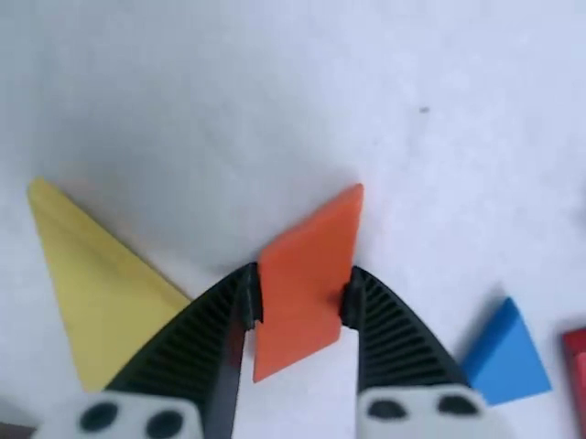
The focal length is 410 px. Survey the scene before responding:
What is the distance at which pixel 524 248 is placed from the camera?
11.1 cm

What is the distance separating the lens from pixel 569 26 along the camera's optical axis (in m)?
0.086

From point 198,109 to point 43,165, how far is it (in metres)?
0.047

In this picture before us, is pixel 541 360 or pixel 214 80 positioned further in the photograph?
pixel 541 360

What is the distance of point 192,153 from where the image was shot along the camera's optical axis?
0.105m

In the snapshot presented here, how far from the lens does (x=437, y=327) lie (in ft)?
0.414

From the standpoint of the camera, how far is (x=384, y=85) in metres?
0.094

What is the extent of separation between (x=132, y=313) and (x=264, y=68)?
85 millimetres

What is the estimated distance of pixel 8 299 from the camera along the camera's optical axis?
0.440 ft

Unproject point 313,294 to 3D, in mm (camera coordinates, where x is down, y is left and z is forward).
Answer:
(22, -3, 120)

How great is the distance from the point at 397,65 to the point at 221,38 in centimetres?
4.0

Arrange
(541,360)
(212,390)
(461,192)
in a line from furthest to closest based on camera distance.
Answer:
(541,360) > (461,192) > (212,390)

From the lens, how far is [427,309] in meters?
0.123

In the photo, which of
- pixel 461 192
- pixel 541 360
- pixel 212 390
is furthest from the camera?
pixel 541 360

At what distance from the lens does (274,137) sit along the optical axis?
4.00 inches

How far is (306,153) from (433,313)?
0.203 feet

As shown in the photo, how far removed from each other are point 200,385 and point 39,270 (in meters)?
0.077

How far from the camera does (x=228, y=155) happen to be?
10.5 cm

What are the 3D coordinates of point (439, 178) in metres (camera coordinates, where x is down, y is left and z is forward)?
(-0.010, -0.034, 0.103)

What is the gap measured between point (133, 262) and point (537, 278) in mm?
115

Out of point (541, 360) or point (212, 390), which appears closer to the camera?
point (212, 390)

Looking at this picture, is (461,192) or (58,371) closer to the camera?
(461,192)

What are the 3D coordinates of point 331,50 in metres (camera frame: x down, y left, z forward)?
(-0.038, -0.006, 0.092)
